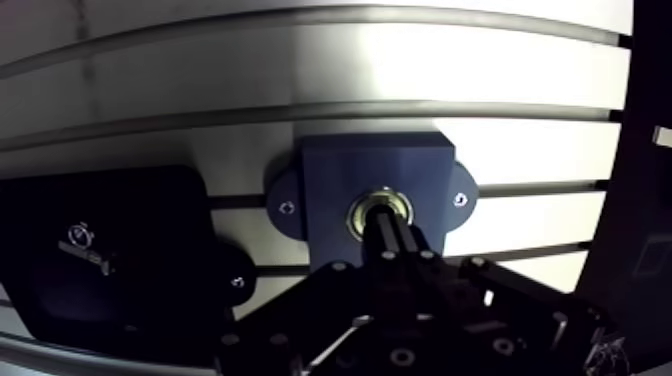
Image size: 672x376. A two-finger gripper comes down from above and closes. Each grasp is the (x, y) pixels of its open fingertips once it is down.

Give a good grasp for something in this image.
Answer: [[65, 198], [117, 291]]

